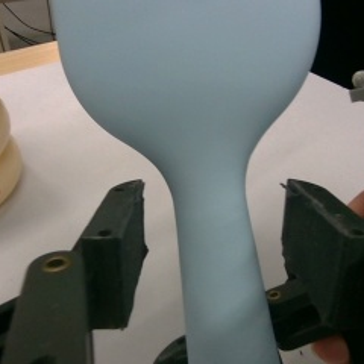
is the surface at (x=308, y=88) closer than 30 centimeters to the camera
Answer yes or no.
no

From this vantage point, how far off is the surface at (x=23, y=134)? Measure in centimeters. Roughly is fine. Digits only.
29

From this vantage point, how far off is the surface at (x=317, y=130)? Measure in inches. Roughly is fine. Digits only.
14

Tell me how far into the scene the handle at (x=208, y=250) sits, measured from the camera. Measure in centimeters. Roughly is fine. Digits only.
8

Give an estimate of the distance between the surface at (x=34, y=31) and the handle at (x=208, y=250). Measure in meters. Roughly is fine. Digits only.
2.32

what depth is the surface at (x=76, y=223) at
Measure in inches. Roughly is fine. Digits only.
9

